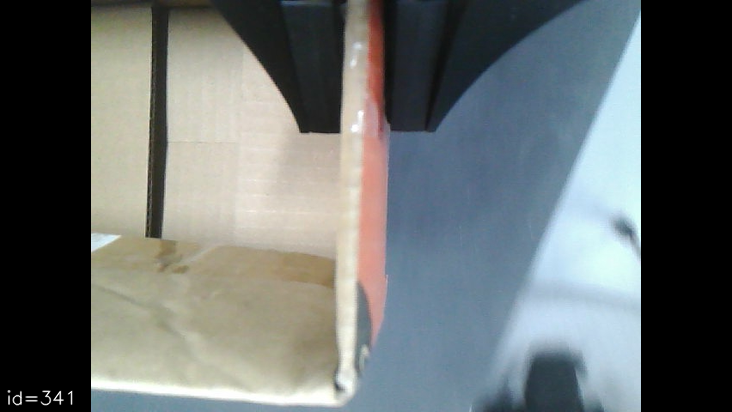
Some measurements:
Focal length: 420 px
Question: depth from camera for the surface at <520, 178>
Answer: The depth is 43.0cm.

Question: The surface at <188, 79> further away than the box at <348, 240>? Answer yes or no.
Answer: yes

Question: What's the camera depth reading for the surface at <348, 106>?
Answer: Close to 8.1cm.

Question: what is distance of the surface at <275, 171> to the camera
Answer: Looks like 27.2cm.

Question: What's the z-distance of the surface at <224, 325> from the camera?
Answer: That's 13.7cm.

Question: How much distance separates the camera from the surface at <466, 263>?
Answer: 47.4cm from the camera.

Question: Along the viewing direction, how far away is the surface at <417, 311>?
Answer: Looks like 50.2cm.

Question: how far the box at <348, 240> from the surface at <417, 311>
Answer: Around 43.0cm.

